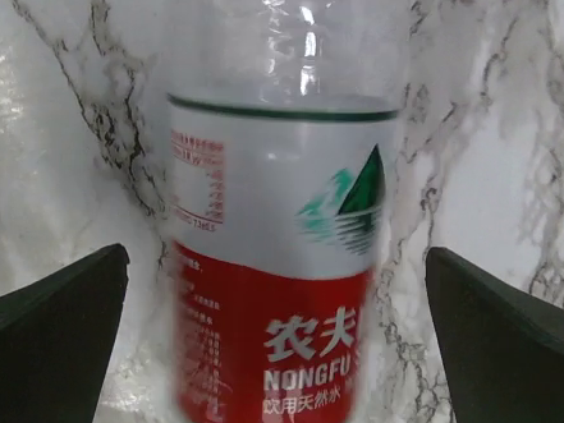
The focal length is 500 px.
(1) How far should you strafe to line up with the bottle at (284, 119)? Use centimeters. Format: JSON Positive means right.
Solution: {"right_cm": 0.4}
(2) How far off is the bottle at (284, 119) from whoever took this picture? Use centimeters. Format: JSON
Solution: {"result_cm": 11.7}
